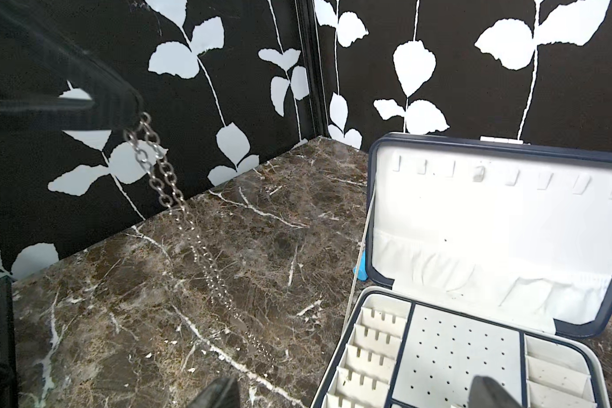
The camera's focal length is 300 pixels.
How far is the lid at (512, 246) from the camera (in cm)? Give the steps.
Real size ≈ 17.1 cm
Edge pixels: (505, 322), (523, 145)
Apparent size = √((523 - 505)² + (322 - 145)²) = 178 px
Depth = focal length × real size / apparent size = 300 × 17.1 / 178 = 28.8 cm
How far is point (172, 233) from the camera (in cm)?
56.9
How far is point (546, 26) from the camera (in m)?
0.412
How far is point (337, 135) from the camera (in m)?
0.862
